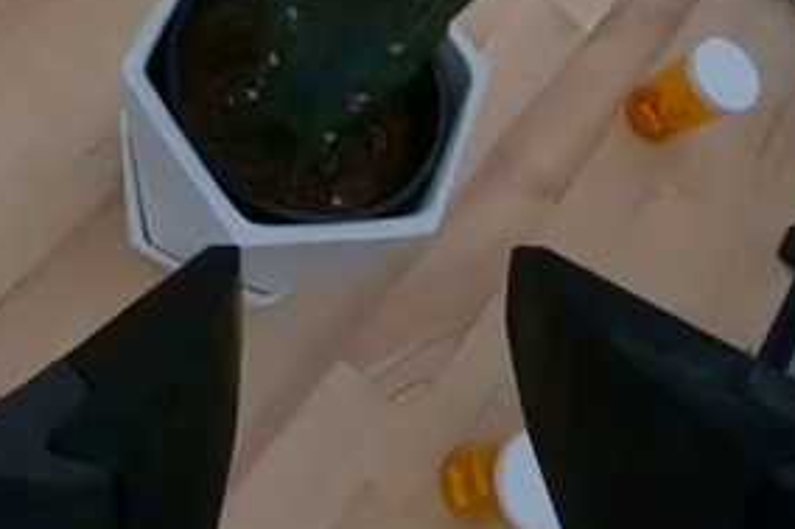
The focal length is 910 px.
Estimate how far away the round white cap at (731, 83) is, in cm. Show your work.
Actual span ≈ 4.5 cm
Edge pixels: (696, 48), (751, 103)
Span in the image = √((751 − 696)² + (103 − 48)²) = 78 px
Distance from the camera = focal length × actual span / span in the image = 910 × 4.5 / 78 = 52.5 cm
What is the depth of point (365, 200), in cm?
34.6
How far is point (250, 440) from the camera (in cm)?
43.0
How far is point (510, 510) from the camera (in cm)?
39.1
